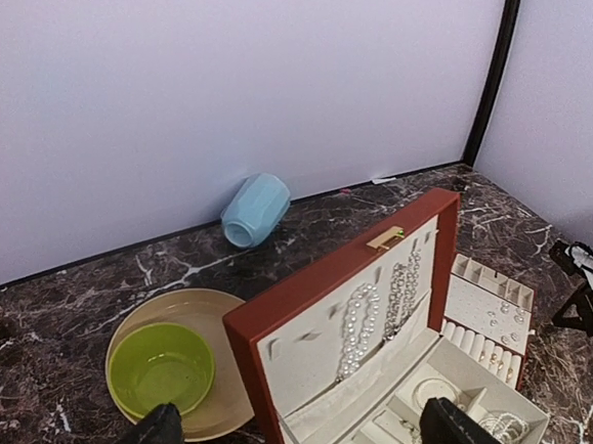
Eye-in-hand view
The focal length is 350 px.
Prompt: To keep away from the plate @ (x=222, y=398), should the gripper head left or head right?
Response: right

Prompt: Horizontally speaking, would a leftward step take the gripper away from the green bowl @ (x=161, y=368)?
Response: No.

